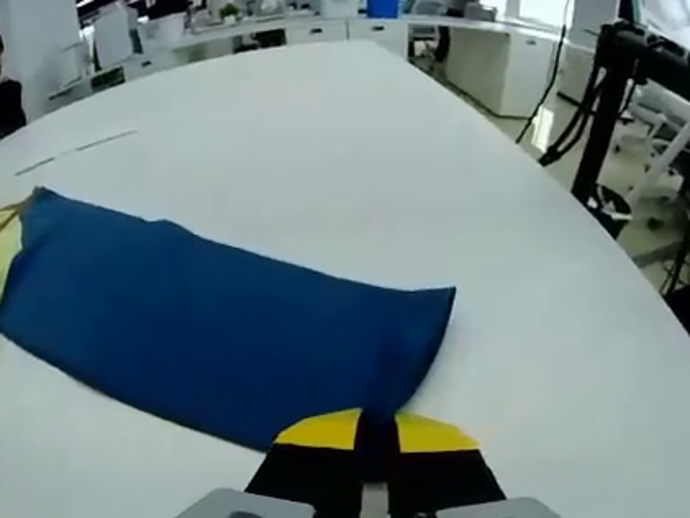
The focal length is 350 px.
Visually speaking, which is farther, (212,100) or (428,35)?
(428,35)

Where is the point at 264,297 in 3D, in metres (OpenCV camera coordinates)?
(-0.040, 0.019, 0.169)

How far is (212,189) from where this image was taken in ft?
0.866

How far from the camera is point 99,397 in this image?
12.1cm

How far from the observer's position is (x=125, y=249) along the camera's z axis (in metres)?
0.201

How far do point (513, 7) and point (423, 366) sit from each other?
207.28 inches

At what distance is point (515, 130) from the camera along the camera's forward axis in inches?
89.12

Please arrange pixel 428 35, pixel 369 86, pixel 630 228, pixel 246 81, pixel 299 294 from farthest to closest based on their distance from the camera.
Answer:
pixel 428 35
pixel 630 228
pixel 246 81
pixel 369 86
pixel 299 294

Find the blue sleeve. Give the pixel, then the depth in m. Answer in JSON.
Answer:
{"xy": [215, 318], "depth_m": 0.158}

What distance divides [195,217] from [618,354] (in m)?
0.279

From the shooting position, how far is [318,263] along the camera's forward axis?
19.4 cm

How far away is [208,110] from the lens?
1.421 ft

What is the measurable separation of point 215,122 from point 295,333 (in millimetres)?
343

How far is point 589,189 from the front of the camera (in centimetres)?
42.0

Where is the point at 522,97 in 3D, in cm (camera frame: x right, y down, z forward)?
(141.1, -130.3, 231.8)

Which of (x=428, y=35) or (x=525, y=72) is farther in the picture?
(x=428, y=35)

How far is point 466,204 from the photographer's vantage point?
231mm

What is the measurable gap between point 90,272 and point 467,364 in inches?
9.07
